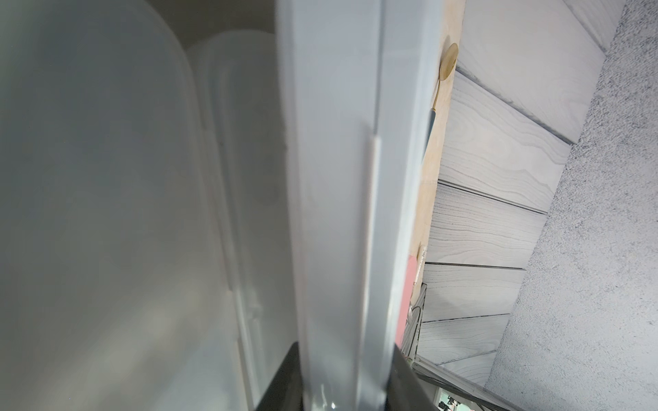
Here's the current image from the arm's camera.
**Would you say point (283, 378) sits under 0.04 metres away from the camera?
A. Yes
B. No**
B

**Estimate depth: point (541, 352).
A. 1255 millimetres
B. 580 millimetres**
B

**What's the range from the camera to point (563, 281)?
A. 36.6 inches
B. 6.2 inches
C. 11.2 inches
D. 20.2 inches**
D

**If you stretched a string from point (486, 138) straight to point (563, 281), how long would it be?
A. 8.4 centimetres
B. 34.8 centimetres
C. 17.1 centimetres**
B

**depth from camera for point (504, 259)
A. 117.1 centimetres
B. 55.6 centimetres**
B

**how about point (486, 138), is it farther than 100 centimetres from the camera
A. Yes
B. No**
B

